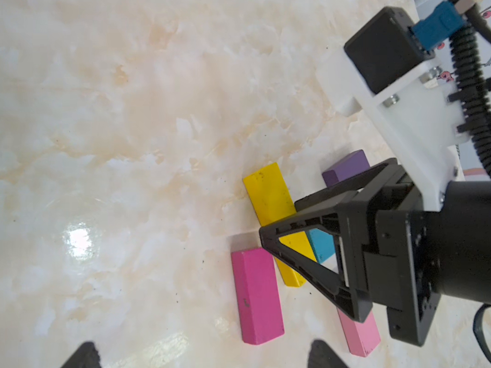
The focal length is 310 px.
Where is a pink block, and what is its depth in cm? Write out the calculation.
Pixel: (260, 313)
Edges: (237, 299), (278, 293)
Size in the image = sqrt((278 - 237)^2 + (299 - 293)^2) = 41 px
Actual size: about 3.1 cm
Distance from the camera = focal length * actual size / size in the image = 310 * 3.1 / 41 = 23.4 cm
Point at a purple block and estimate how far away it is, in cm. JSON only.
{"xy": [353, 163], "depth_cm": 31.4}
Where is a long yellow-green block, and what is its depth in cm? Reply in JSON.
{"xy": [266, 188], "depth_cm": 24.5}
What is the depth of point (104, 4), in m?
0.21
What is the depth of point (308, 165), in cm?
29.9
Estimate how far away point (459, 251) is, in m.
0.14
